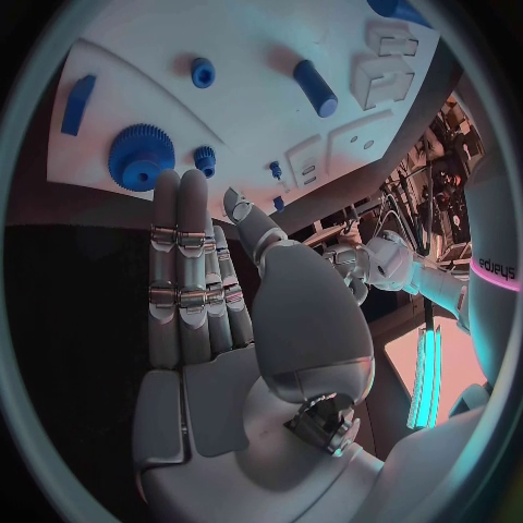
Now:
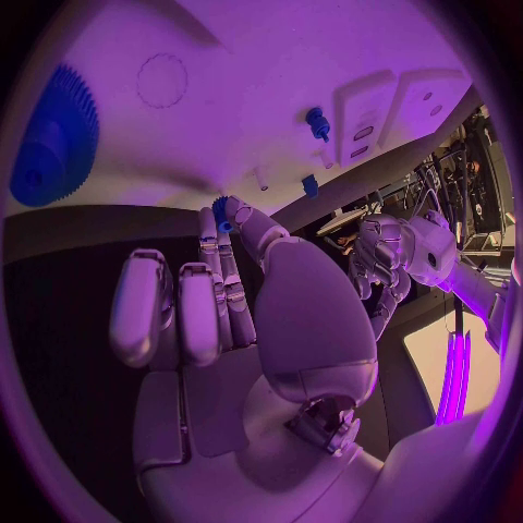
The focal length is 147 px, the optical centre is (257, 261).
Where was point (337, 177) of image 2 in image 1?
[300, 197]
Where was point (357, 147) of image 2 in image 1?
[307, 178]
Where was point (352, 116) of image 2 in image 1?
[296, 163]
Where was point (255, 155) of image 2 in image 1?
[241, 186]
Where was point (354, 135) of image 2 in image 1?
[302, 172]
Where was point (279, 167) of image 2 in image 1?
[256, 192]
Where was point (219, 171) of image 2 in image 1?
[221, 193]
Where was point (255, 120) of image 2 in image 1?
[242, 170]
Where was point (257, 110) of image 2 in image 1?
[243, 166]
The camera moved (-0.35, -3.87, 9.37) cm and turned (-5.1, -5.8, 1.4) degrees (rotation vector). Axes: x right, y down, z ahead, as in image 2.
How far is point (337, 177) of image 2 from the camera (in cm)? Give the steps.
In image 1: (300, 197)
Lens distortion: too large to triangulate
Depth ≈ 21.8 cm
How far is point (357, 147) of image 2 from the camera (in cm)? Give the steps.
In image 1: (307, 178)
Lens distortion: too large to triangulate
Depth ≈ 12.8 cm
